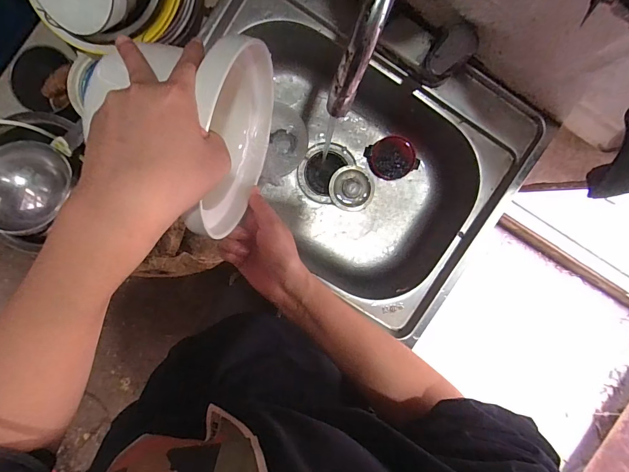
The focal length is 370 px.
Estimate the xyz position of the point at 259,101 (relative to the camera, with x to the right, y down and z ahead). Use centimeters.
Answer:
(-6.0, -14.6, 40.7)

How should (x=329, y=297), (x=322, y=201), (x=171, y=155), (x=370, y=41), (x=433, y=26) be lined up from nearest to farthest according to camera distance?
(x=171, y=155) < (x=370, y=41) < (x=329, y=297) < (x=433, y=26) < (x=322, y=201)

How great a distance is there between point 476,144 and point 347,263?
0.302m

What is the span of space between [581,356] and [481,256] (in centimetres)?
54.1

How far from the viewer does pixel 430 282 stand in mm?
581

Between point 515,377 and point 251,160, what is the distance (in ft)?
4.828

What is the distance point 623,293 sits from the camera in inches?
52.07

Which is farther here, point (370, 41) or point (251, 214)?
point (251, 214)

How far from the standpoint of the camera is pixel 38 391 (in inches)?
9.48

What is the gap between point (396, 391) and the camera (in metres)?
0.378

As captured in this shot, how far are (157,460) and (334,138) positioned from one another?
0.591m

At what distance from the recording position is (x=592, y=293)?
4.543 ft

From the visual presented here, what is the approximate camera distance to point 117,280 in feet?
0.741

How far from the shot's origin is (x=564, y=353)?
4.649 ft

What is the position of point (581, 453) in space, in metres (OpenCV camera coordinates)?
(0.992, 0.809, 1.396)

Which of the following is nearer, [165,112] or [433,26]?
[165,112]

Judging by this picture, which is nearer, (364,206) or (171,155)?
(171,155)

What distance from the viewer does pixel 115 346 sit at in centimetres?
138.9

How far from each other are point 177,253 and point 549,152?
72.1 centimetres

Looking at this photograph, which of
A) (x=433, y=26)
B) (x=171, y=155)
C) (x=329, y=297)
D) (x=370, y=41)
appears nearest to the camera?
(x=171, y=155)

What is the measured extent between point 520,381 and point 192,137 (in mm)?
1616

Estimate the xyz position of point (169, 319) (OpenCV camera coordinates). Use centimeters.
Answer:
(-55.2, 31.8, 142.3)

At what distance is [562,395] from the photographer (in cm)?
139.4
